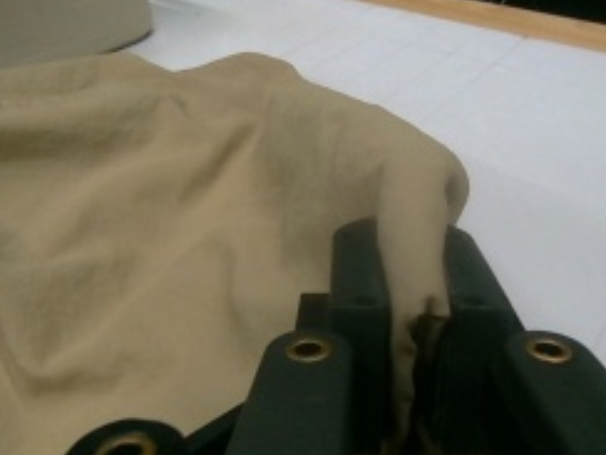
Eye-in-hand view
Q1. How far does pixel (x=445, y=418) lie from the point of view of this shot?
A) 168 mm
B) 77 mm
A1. B) 77 mm

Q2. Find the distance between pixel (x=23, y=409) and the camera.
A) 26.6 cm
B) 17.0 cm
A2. B) 17.0 cm

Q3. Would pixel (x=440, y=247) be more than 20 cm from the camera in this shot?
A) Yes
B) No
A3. B) No

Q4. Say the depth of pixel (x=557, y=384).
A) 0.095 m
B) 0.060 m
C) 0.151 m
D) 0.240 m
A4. B) 0.060 m

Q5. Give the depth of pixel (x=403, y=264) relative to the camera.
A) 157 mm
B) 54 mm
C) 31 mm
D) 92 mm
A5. D) 92 mm

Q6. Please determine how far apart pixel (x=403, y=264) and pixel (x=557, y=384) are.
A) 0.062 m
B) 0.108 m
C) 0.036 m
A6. C) 0.036 m

